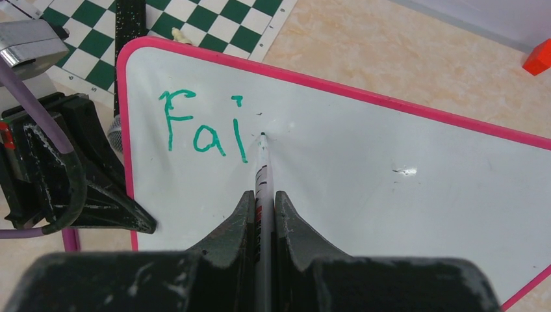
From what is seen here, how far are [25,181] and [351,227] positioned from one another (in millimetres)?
255

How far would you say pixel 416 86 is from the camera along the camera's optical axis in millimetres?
430

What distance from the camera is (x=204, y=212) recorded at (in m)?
0.238

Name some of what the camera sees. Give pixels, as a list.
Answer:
- white marker [262, 169]

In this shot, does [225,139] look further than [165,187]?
No

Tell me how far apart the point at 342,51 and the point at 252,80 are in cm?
30.6

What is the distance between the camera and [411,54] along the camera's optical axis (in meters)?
0.442

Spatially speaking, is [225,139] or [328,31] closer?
[225,139]

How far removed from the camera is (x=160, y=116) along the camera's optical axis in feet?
0.643

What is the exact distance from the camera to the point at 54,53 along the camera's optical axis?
18.2cm

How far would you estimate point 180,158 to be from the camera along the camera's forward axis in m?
0.212

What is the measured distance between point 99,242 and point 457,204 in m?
0.382

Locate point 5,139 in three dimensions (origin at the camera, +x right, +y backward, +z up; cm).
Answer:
(-18.1, -18.7, 1.2)

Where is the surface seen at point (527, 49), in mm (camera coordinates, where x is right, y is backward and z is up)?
(429, -473, 184)

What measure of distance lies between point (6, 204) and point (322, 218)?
387mm

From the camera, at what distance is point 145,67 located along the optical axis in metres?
0.180

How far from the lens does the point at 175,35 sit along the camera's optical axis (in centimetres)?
40.5

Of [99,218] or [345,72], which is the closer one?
[99,218]
